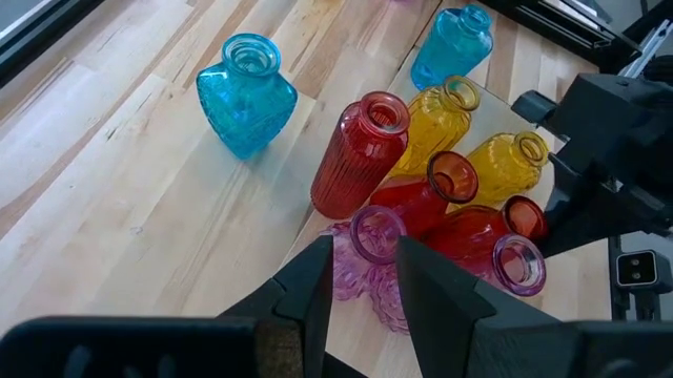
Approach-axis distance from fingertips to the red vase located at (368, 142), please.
Approximately 13.6 cm.
